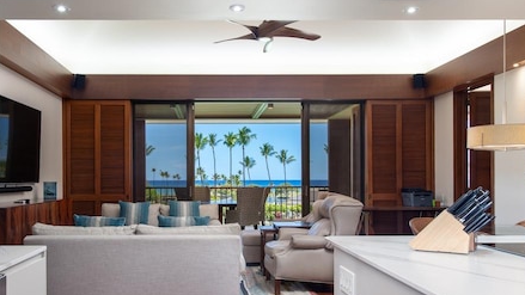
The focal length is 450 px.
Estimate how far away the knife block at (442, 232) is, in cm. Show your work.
Edge pixels: (409, 242), (475, 247)
Physical span ≈ 27.0 cm
Span in the image = √((475 − 409)² + (247 − 242)²) = 66 px
Distance from the camera = focal length × physical span / span in the image = 450 × 27.0 / 66 = 184.1 cm
